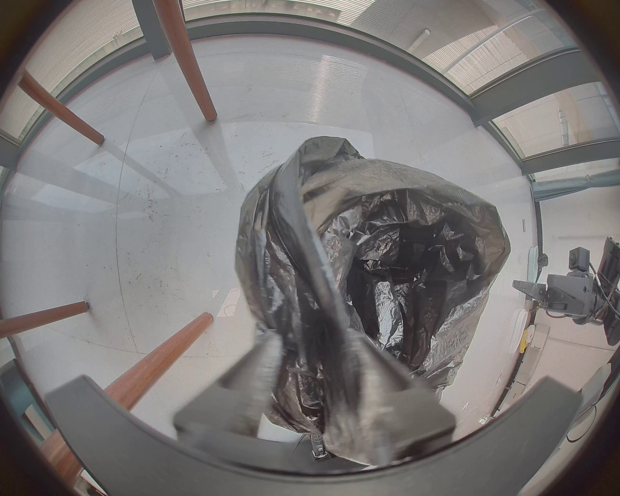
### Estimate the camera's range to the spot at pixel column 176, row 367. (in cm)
About 26.3 centimeters from the camera.

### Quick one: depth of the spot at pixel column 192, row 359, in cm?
The depth is 27.5 centimeters.

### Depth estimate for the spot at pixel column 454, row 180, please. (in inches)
20.3 inches from the camera.

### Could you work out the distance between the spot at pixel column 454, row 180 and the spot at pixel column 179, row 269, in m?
The distance is about 0.924 meters.

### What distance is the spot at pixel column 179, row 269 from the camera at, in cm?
The depth is 27.5 centimeters.

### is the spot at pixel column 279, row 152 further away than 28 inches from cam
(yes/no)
no

